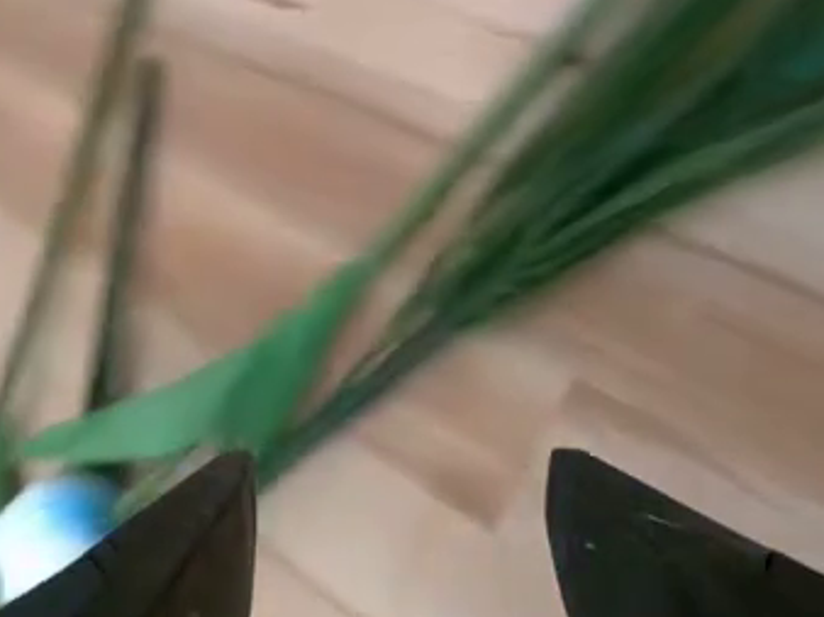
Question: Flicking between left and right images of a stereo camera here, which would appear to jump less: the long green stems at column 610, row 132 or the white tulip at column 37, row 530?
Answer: the white tulip

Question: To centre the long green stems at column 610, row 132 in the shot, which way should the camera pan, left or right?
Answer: right

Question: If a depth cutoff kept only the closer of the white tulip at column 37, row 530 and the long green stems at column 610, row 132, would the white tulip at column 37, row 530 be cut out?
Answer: yes

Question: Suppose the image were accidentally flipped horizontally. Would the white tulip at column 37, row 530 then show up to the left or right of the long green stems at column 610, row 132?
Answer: right

